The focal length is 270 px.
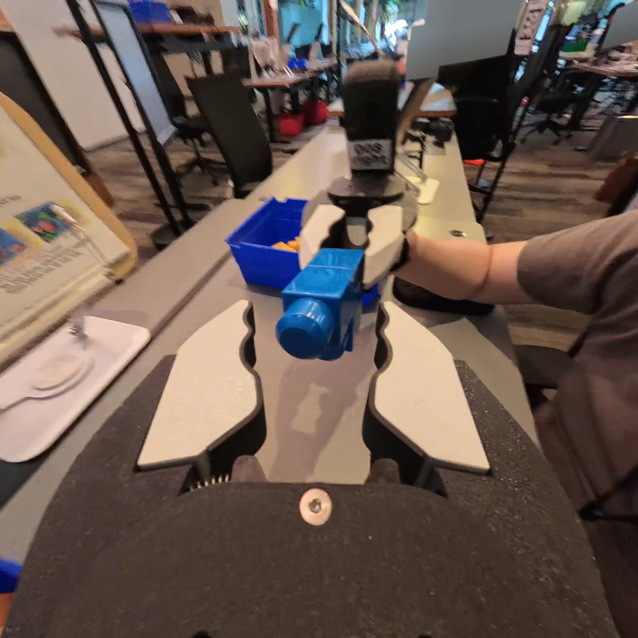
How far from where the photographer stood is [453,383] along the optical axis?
82 millimetres

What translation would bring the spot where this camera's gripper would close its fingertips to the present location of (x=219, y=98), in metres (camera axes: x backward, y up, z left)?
(-1.054, 0.980, 0.446)

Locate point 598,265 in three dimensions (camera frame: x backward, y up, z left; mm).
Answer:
(-308, 62, -322)

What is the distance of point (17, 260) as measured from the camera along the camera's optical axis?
11.49 inches

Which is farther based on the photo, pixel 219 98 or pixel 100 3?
pixel 219 98

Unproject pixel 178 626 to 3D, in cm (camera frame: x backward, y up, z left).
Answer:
(-3.7, -4.2, 1.9)

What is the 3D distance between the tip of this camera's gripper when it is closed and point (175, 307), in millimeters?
464

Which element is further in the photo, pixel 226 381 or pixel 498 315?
pixel 498 315

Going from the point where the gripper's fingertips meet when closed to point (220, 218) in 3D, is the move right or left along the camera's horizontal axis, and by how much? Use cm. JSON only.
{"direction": "left", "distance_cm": 28.6}

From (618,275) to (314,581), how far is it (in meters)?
0.422

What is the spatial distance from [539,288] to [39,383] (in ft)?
2.392

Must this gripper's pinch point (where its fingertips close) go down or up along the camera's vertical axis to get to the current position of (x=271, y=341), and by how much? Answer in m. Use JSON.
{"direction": "down", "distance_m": 0.045}

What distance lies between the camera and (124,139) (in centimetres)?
453.5

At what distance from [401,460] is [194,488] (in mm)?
50

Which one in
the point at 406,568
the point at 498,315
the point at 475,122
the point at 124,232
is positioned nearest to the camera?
the point at 406,568

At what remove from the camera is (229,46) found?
2.312m

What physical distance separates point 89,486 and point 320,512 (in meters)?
0.048

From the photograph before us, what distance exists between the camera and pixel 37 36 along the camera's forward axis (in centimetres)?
321.8

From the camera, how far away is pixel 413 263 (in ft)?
1.273

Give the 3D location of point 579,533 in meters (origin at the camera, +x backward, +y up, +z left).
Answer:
(-0.050, -0.040, -0.049)

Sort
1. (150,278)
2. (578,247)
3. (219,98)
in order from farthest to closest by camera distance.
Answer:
1. (219,98)
2. (150,278)
3. (578,247)

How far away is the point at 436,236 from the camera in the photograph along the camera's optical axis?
26.56 inches

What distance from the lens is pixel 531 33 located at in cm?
186.9

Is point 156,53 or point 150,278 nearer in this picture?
point 150,278

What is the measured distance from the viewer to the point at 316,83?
4475mm

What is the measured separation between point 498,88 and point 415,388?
230.4 cm

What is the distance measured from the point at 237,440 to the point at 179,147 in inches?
199.75
